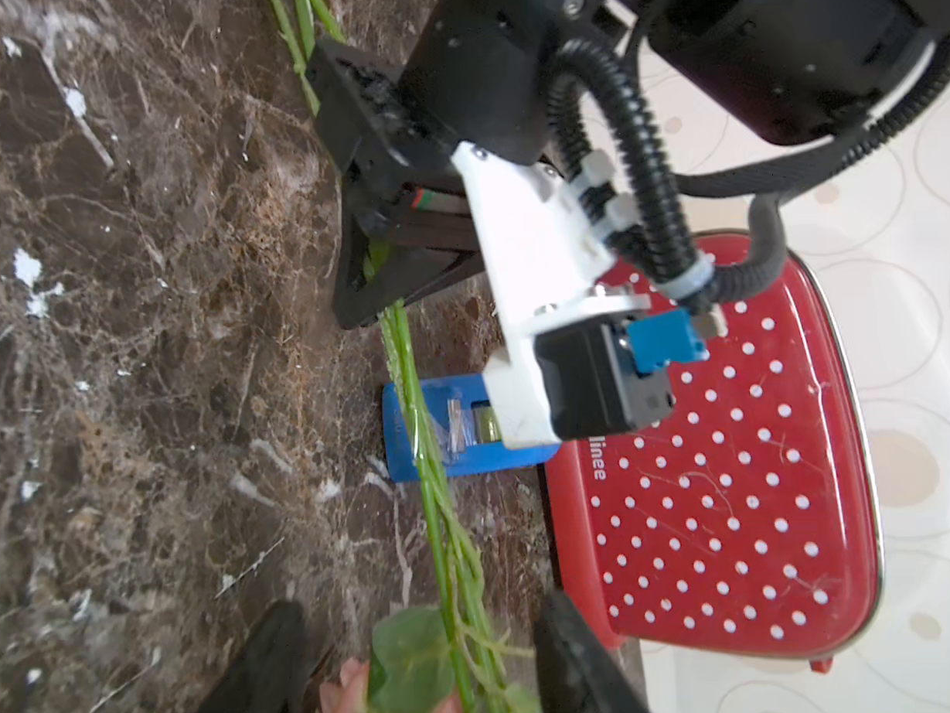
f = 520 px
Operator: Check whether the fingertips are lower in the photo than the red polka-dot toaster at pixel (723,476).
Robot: yes
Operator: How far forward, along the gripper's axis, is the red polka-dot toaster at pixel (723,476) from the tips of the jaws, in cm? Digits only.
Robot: 18.2
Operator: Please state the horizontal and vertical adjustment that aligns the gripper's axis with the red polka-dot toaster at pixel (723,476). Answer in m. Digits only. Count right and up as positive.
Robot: [0.182, -0.128]
